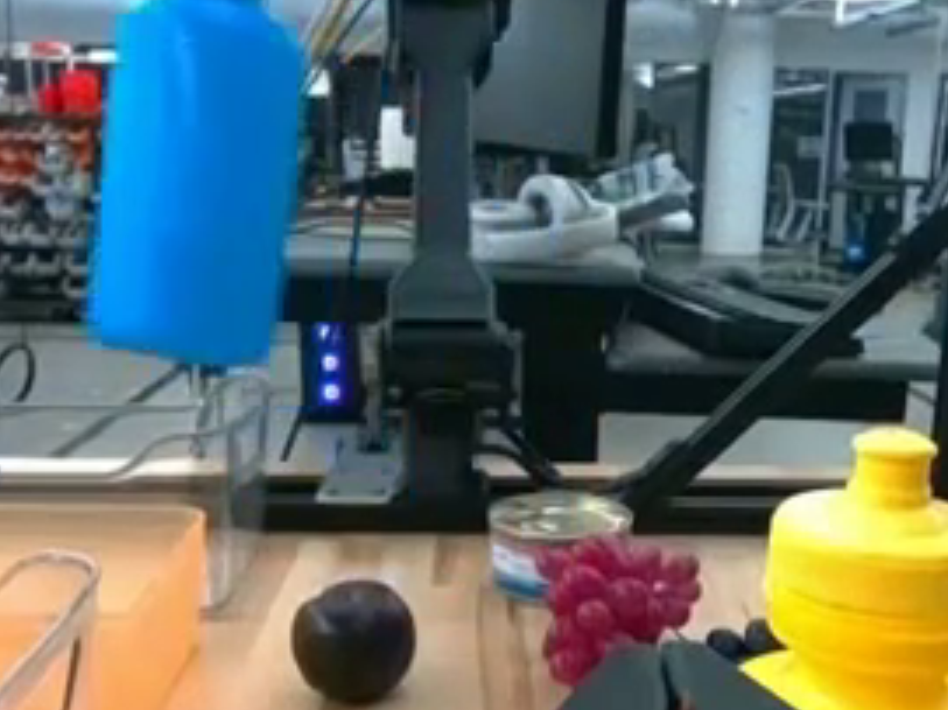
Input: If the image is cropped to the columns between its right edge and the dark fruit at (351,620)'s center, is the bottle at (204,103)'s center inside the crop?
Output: No.
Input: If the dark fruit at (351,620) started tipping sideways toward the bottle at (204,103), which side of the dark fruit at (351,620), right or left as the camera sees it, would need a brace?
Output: Left.
